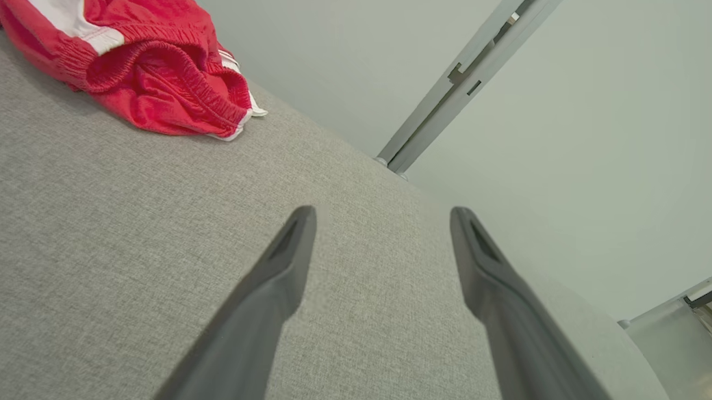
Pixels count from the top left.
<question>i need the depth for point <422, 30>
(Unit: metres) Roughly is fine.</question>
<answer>0.60 metres</answer>
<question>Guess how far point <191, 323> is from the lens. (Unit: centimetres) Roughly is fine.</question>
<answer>18 centimetres</answer>
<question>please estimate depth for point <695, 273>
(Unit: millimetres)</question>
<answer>891 millimetres</answer>
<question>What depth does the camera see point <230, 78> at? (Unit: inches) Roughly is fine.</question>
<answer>13 inches</answer>
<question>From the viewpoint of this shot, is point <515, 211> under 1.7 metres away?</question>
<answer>Yep</answer>
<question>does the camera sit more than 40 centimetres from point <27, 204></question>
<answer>Nope</answer>
